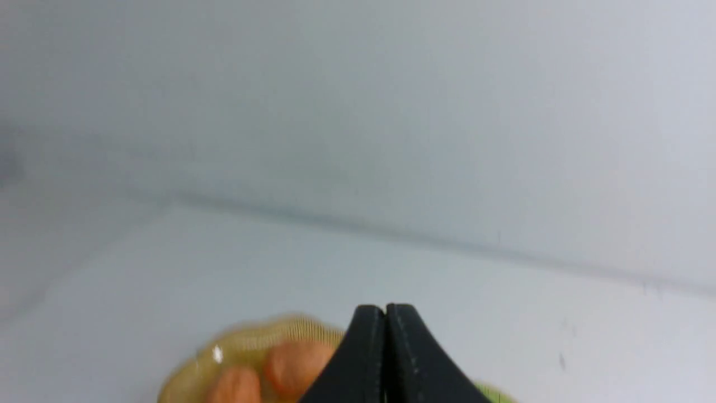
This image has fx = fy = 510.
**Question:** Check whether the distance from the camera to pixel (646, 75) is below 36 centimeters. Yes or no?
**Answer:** no

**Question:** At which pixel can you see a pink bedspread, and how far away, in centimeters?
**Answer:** I can't tell, because I don't see any pink bedspread.

